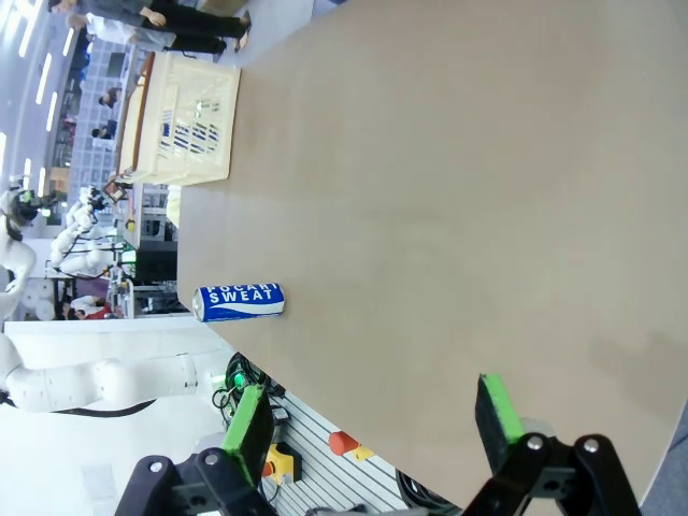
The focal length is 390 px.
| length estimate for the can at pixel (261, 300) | 12.6 centimeters |
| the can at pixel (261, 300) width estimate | 4.6 centimeters |
